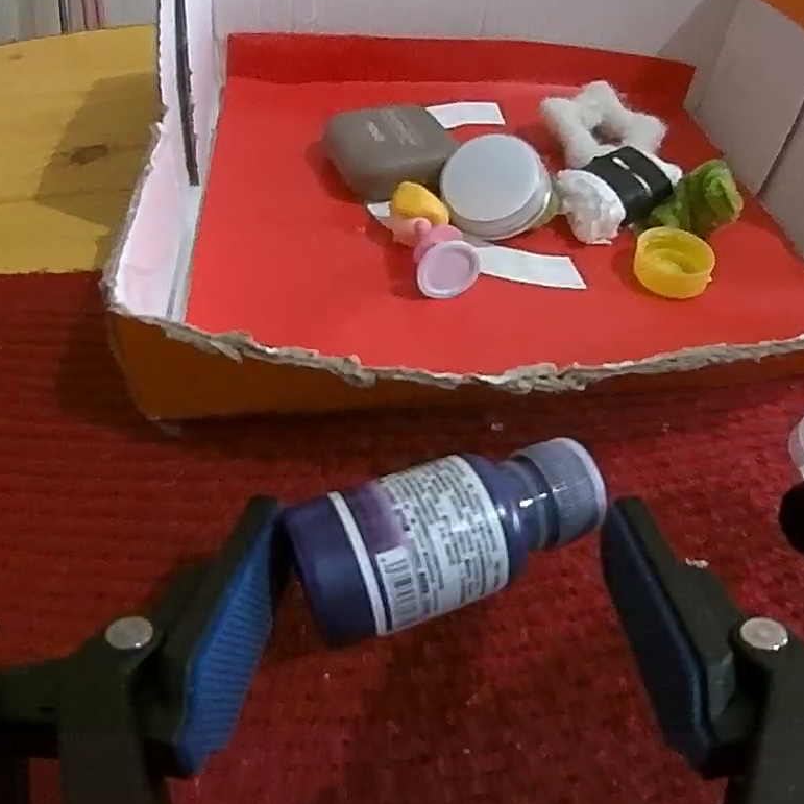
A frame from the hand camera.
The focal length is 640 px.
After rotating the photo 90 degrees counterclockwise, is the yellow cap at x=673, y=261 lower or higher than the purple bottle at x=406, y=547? higher
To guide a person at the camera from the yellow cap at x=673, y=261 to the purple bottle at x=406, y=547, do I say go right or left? left
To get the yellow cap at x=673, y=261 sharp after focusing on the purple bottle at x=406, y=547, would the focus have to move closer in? no
